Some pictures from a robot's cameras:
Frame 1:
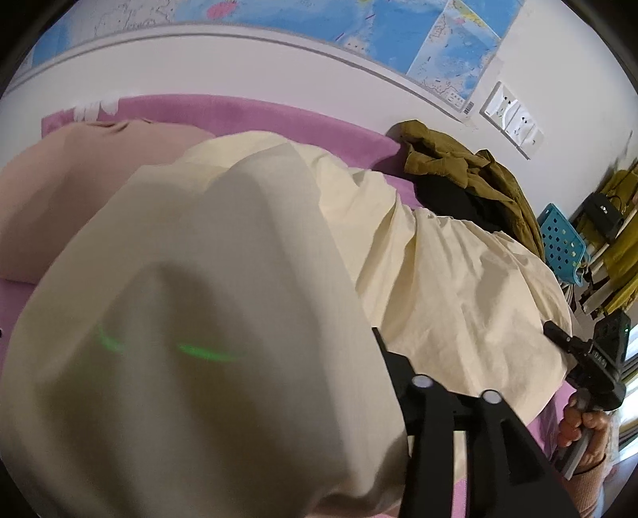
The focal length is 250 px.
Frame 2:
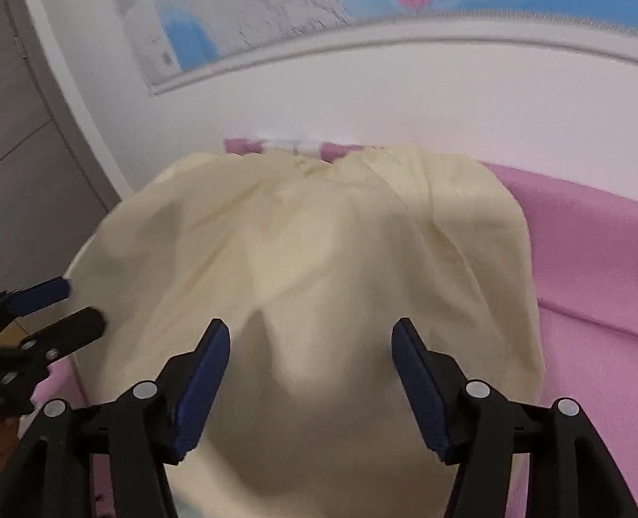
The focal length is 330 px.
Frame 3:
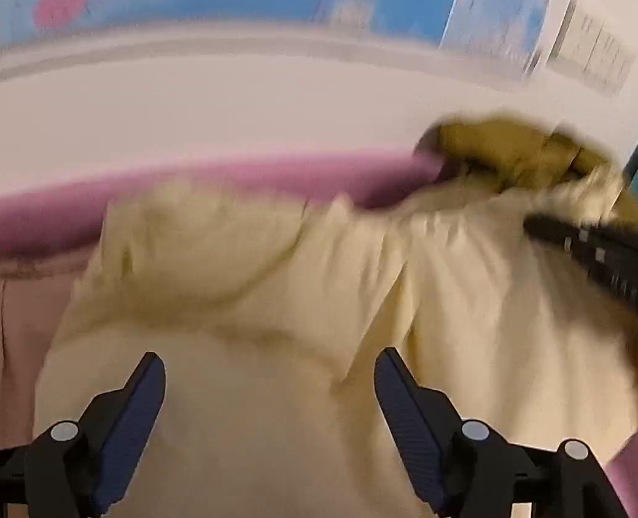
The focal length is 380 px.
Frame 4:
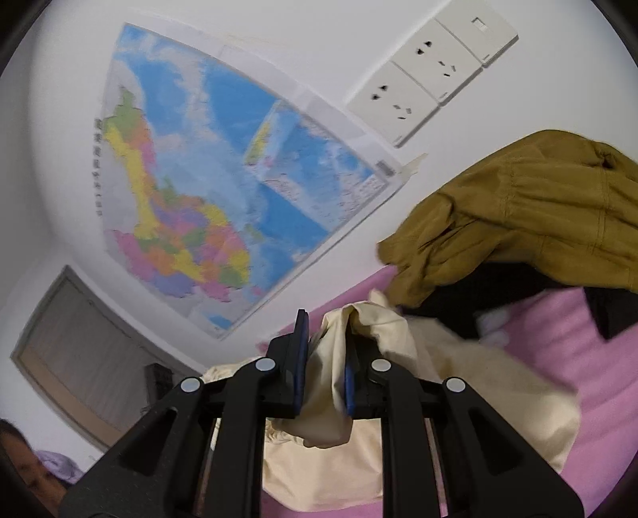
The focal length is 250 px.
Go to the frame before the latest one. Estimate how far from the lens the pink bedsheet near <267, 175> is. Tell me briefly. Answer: Estimated at 29 centimeters.
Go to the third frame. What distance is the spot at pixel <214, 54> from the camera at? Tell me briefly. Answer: Looks like 21 centimeters.
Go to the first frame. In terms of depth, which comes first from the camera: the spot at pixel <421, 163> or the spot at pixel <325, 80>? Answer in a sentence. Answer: I'd say the spot at pixel <325, 80>.
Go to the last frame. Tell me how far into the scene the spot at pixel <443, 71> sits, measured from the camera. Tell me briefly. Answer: About 20 centimeters from the camera.
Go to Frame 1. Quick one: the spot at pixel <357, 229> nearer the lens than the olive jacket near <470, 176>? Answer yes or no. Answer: yes
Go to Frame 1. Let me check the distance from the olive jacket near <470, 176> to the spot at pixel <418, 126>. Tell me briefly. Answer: Looks like 12 centimeters.
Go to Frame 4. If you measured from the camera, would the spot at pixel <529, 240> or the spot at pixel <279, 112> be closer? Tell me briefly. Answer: Going with the spot at pixel <529, 240>.
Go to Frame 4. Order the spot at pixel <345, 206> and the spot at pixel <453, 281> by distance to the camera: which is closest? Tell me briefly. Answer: Closer: the spot at pixel <453, 281>
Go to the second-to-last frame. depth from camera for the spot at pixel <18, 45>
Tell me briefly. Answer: Roughly 14 centimeters.
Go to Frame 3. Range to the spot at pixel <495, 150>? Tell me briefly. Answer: 33 centimeters, roughly.
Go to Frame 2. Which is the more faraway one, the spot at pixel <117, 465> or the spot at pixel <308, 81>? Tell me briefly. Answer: Probably the spot at pixel <308, 81>.
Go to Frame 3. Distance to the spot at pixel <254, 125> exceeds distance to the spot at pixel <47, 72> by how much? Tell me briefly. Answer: 10 centimeters farther.
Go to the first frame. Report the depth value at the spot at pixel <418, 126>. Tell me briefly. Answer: Roughly 32 centimeters.
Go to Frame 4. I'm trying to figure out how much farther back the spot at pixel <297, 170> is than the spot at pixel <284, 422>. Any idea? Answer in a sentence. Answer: The spot at pixel <297, 170> sits 27 centimeters further back.
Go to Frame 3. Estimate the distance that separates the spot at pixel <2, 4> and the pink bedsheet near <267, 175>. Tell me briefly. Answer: roughly 23 centimeters
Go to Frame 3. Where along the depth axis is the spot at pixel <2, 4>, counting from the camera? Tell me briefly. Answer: Depth: 11 centimeters.
